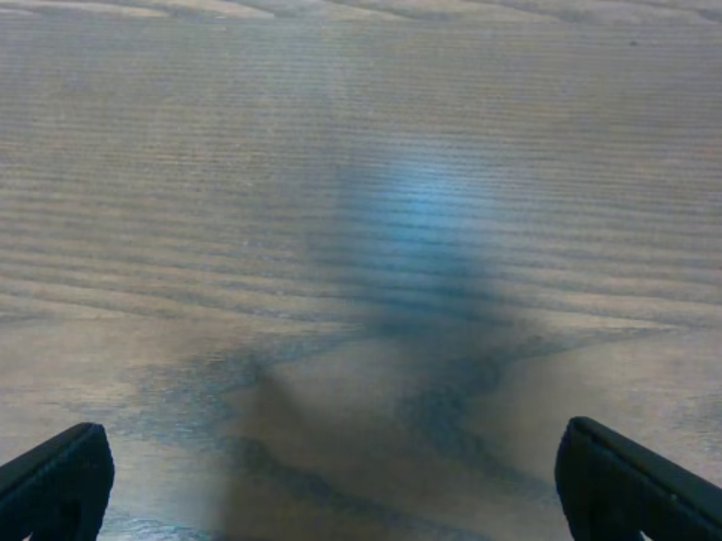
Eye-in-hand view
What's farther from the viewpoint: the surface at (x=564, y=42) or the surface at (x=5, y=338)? The surface at (x=564, y=42), by depth.
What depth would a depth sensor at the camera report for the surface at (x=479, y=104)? About 25.1 centimetres from the camera.
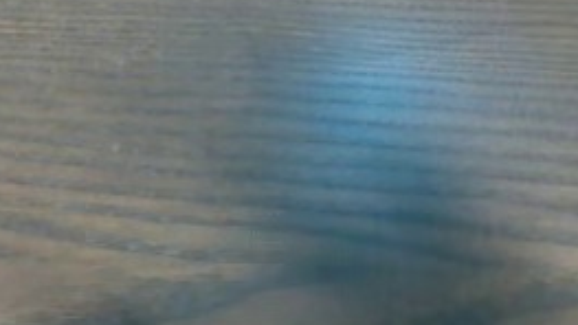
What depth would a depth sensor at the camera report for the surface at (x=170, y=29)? About 23.2 centimetres from the camera.
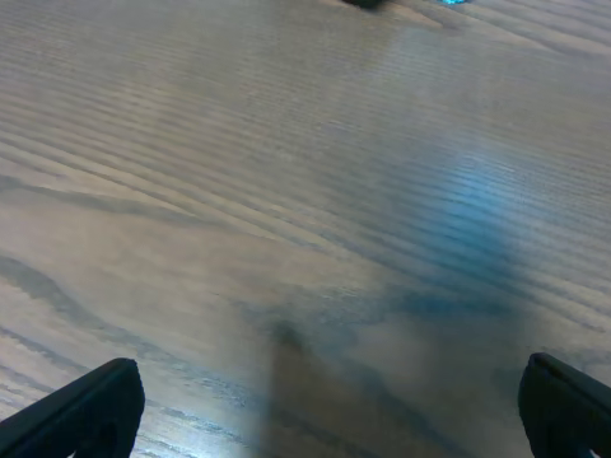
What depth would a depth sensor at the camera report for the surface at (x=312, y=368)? About 18.4 centimetres from the camera.
